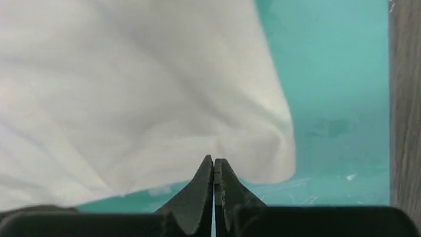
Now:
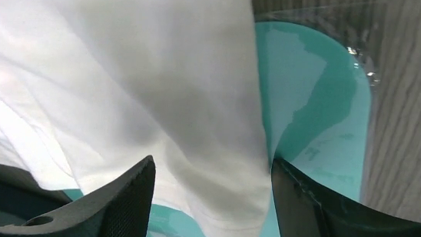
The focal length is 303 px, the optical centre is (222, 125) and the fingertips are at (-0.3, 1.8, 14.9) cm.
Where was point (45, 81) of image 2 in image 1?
[45, 71]
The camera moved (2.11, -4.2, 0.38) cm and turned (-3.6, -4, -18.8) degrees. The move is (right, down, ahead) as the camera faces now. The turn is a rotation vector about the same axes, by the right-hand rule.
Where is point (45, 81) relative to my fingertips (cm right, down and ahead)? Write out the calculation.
Match in image 1: (45, 71)
Lens distortion: small
With the camera's turn undone = (45, 71) rotated by (3.6, 4, 18.8) degrees = (98, 3)
Parallax in y = 3 - 81 = -78 px
Pixels from centre = 3 - 125 = -122 px
Depth = (focal length * move down - pixels from centre * move ahead) / parallax = (303 * (-4.2) - (-122) * 0.38) / (-78) = (-1272.6 - (-46.36)) / (-78) = -1226.24 / (-78) = 15.7 cm
Right of the camera = (x - centre x) * depth / focal length = (45 - 222) * 15.7 / 303 = -9.2 cm
Down from the camera = (y - centre y) * depth / focal length = (81 - 125) * 15.7 / 303 = -2.3 cm
Offset = (right, down, depth) - fingertips = (-9.2, -2.3, 15.7) - (-0.3, 1.8, 14.9) = (-8.9, -4.1, 0.8) cm
Between the fingers? no
